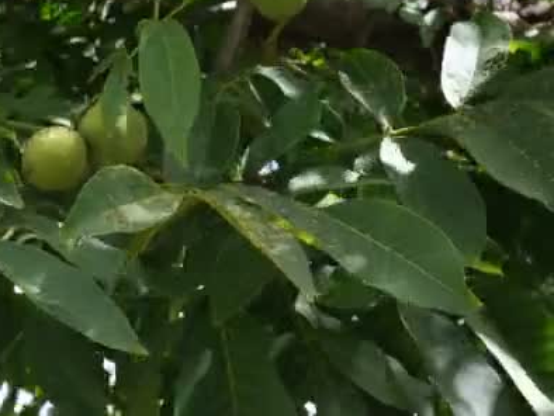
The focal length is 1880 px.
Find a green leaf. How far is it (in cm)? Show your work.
Location: (381, 246)
Edge pixels: (241, 187), (468, 291)
Size in the image = sqrt((468 - 241)^2 + (291 - 187)^2) = 250 px
Physical size: about 13.0 cm
Distance = focal length * physical size / size in the image = 1880 * 13.0 / 250 = 97.8 cm
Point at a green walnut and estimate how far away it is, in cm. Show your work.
Location: (116, 137)
Edge pixels: (79, 127), (146, 145)
Size in the image = sqrt((146 - 79)^2 + (145 - 127)^2) = 69 px
Physical size: about 4.6 cm
Distance = focal length * physical size / size in the image = 1880 * 4.6 / 69 = 125.3 cm
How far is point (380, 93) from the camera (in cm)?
120.9
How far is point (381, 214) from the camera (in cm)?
99.4
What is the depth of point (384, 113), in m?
1.192
